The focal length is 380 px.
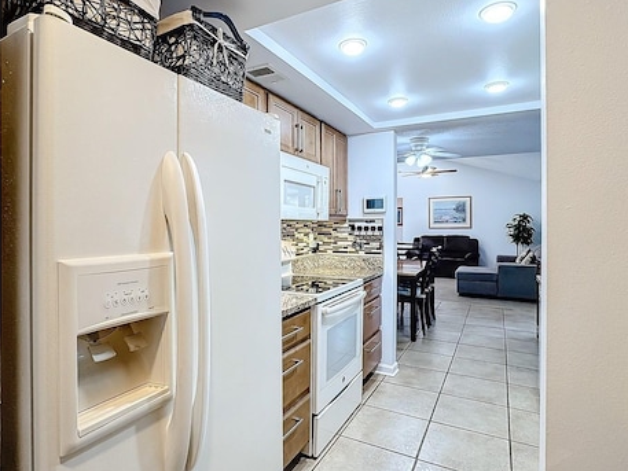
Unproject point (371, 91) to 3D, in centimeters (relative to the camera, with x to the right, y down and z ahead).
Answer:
(42, -108, 281)

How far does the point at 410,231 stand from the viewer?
33.9ft

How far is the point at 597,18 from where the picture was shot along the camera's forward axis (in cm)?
98

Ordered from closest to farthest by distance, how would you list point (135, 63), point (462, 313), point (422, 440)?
1. point (135, 63)
2. point (422, 440)
3. point (462, 313)

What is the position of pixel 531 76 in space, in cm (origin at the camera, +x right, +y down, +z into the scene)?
(145, -108, 263)

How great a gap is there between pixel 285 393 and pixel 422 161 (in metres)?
3.95

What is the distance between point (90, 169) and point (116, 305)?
12.5 inches

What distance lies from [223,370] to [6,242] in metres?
0.71

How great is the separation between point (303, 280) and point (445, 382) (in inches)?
61.1

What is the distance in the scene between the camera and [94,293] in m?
0.80

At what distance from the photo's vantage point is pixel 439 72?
8.23ft

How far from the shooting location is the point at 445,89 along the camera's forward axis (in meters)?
2.85

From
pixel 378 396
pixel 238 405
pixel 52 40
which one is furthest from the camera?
pixel 378 396

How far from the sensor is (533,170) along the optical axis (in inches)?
305

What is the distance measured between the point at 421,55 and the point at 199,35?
1540 millimetres

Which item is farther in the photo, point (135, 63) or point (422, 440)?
point (422, 440)

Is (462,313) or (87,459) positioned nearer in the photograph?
(87,459)

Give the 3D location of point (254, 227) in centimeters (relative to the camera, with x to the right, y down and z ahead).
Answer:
(-22, -3, 134)

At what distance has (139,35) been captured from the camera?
3.35 ft

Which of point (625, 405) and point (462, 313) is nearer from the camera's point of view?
point (625, 405)

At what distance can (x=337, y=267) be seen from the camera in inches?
146

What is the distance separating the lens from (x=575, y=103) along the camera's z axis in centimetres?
100

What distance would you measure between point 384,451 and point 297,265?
1644 mm
